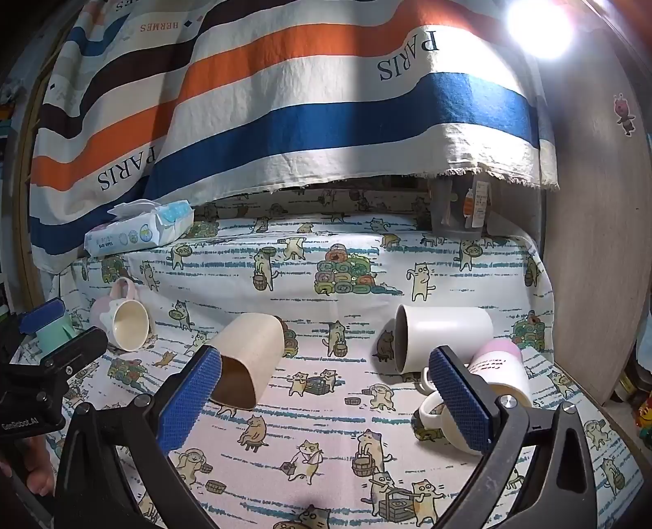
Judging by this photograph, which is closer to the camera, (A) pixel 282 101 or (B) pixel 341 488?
(B) pixel 341 488

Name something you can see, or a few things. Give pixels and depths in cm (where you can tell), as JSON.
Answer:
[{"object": "pink mug", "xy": [120, 321], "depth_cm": 28.3}, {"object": "mint green cup", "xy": [52, 333]}, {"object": "pink-topped white mug", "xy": [501, 374], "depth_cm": 14.2}, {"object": "grey panel", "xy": [591, 243]}, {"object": "clear container", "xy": [460, 211]}, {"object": "beige square-mouthed cup", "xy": [248, 358], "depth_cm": 21.0}]

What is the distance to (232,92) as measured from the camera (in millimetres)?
291

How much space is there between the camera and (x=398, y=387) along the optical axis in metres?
0.25

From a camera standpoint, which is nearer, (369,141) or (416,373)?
(416,373)

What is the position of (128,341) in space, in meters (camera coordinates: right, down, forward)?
(-0.310, 0.117, 0.289)

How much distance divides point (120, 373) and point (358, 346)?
0.34 meters

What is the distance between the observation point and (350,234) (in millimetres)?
310

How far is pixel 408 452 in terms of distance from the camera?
159mm

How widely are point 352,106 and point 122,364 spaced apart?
478 mm

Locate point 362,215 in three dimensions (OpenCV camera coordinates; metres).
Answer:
(0.058, -0.079, 0.395)

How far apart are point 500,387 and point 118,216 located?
0.57 m

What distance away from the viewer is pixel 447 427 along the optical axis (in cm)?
15.8

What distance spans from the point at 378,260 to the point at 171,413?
0.27m

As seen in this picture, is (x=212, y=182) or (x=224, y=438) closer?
(x=224, y=438)

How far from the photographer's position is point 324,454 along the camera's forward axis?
164mm

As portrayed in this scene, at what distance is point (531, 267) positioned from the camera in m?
0.28

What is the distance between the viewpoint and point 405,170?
0.989 ft
